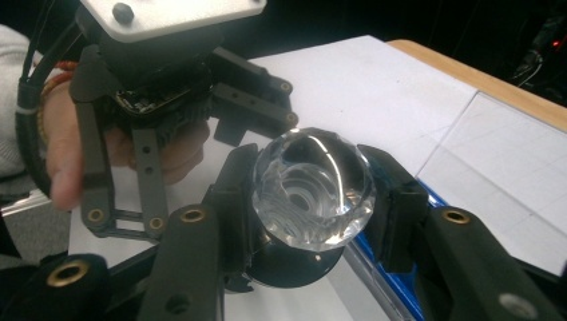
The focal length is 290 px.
Of the two, the surface at [233, 302] and the surface at [210, 174], which one is farther back?
=> The surface at [210, 174].
What's the range from the camera to the surface at [479, 241]?
=> 2.4 inches.
depth of the surface at [234, 142]
=> 7.2 inches.
How far off is the surface at [528, 98] from whoever took this picture?
=> 16.3 inches.
What depth would a depth sensor at the camera report for the surface at [377, 133]?
=> 12.7 inches.
Less than 9 inches from the camera: is that where the surface at [332, 90] is? (yes/no)
=> No.
Please estimate how far the surface at [377, 133] lies from the surface at [210, 174].
=> 7.3 inches.
